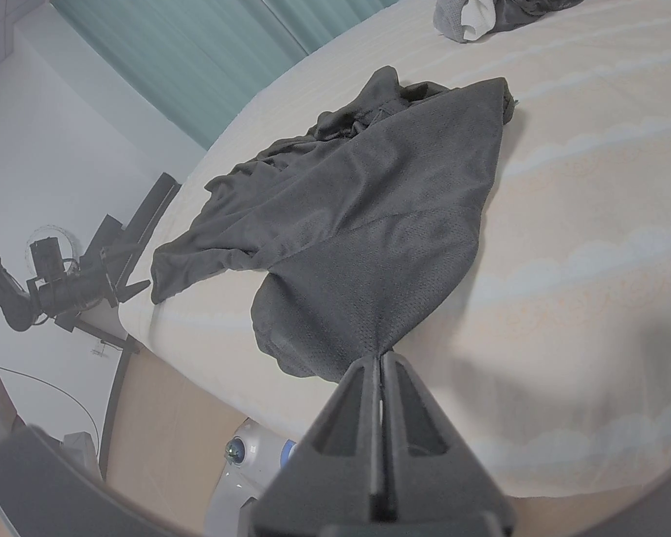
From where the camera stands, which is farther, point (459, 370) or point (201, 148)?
point (201, 148)

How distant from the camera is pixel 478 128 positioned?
5.07 inches

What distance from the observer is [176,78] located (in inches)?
65.20

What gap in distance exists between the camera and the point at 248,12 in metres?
1.112

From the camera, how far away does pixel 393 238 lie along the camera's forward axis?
0.146 metres

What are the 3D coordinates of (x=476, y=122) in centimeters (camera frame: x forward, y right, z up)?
(12.8, 9.0, 9.2)

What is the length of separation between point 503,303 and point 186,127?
3.024m

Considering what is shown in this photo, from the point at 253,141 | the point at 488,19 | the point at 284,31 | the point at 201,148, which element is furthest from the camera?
the point at 201,148

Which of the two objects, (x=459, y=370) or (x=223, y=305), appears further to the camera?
(x=223, y=305)

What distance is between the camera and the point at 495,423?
0.087 metres

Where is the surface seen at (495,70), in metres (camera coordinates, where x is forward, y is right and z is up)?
(0.168, 0.154, 0.191)

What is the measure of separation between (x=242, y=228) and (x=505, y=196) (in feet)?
0.854

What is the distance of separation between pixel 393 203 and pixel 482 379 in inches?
4.57

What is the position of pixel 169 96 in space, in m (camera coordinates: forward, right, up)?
(1.851, -1.656, 1.529)

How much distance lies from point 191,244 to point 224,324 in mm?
194

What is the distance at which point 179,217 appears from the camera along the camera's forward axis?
0.723 m

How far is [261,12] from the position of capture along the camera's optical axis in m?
1.102

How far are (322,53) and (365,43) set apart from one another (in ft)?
1.448

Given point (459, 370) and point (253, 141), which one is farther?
point (253, 141)

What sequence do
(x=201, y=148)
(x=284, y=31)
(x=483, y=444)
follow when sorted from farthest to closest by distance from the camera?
(x=201, y=148) → (x=284, y=31) → (x=483, y=444)

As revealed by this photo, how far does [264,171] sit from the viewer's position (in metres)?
0.351

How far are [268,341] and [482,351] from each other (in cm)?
13.3

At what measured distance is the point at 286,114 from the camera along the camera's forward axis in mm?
523
